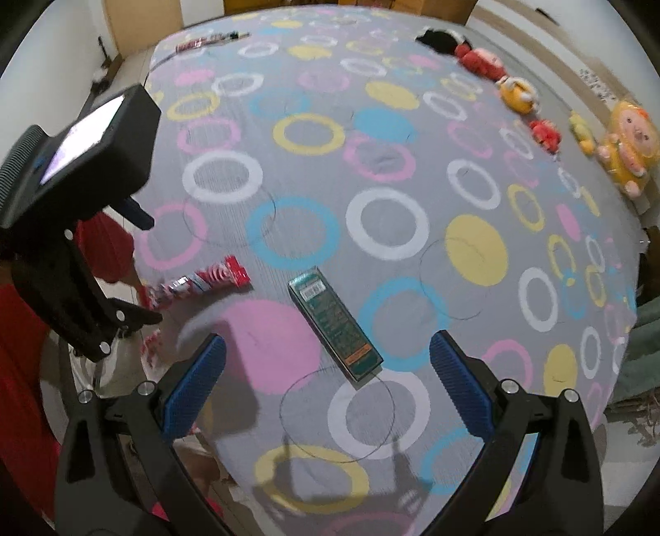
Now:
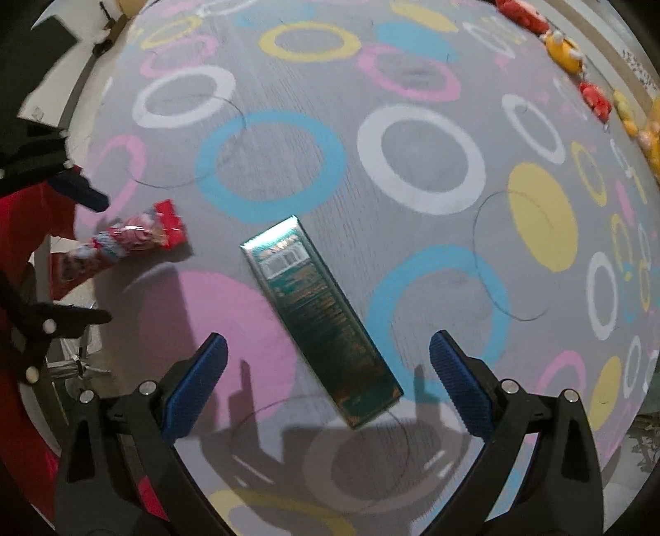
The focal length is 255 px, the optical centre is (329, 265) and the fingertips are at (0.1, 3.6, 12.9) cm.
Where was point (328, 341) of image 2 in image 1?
[338, 332]
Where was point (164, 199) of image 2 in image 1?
[230, 254]
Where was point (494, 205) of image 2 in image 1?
[435, 249]
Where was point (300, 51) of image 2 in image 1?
[304, 144]
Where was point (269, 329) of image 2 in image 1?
[304, 330]
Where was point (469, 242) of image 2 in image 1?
[417, 274]
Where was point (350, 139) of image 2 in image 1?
[342, 217]
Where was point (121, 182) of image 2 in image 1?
[188, 239]
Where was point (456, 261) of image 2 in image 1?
[409, 286]
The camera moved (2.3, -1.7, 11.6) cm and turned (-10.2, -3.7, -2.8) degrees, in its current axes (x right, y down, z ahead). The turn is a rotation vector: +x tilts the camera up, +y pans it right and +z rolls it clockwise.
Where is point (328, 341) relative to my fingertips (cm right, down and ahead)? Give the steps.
In image 1: (338, 332)
Lens distortion: small
Corrected for the turn = (338, 332) rotated by (10.2, 3.7, 2.8) degrees = (352, 286)
Shift in y = 286 - 341 = -55 px
Pixels from centre = 286 - 265 = 21 px
Depth = (focal length * move down - pixels from centre * move ahead) / shift = (255 * (-1.7) - 21 * 11.6) / (-55) = (-433.5 - 243.6) / (-55) = -677.1 / (-55) = 12.3 cm
Right of the camera = (x - centre x) * depth / focal length = (328 - 329) * 12.3 / 255 = 0.0 cm
Down from the camera = (y - centre y) * depth / focal length = (341 - 265) * 12.3 / 255 = 3.7 cm
Offset = (right, down, depth) - fingertips = (0.0, 3.7, 12.3) - (0.1, 3.6, 12.9) = (-0.1, 0.1, -0.6) cm
If I closed now, would that point be between the fingertips? yes
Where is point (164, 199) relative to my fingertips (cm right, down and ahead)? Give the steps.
In image 1: (230, 254)
Lens distortion: too large to triangulate
Depth by eye: about 14.7 cm
Right of the camera: about -11.6 cm
Down from the camera: about -4.6 cm
Offset = (right, down, depth) - fingertips = (-11.6, -4.6, 14.7) - (0.1, 3.6, 12.9) = (-11.7, -8.2, 1.8) cm
If I closed now, would that point be between the fingertips? no
